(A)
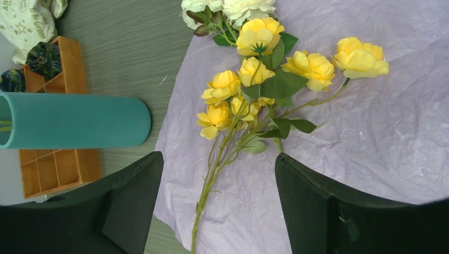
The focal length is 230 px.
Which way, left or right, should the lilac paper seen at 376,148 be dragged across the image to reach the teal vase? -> left
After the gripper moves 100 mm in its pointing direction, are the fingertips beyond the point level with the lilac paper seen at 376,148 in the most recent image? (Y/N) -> Y
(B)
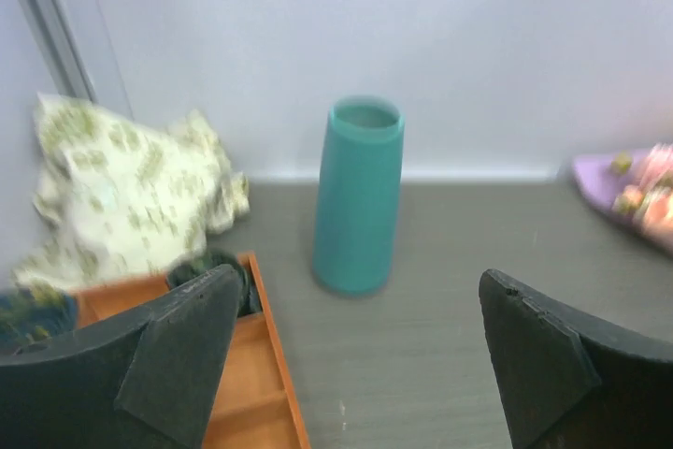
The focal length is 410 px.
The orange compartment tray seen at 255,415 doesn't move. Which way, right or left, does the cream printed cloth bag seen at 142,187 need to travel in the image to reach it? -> right
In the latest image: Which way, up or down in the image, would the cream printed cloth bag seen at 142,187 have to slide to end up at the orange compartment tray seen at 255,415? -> down
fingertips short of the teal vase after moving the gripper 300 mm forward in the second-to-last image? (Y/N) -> N
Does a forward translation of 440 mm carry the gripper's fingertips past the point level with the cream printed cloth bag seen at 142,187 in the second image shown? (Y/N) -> Y
